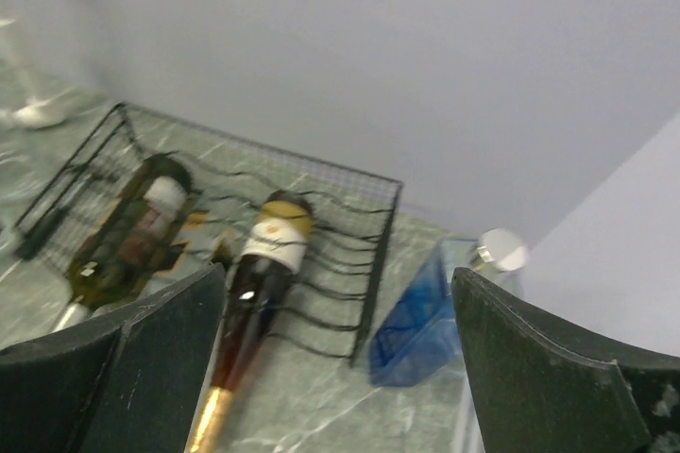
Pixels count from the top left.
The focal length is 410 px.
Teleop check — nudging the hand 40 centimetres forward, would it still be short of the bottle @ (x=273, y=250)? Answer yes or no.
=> No
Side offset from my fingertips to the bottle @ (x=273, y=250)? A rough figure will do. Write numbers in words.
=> Left by nine centimetres
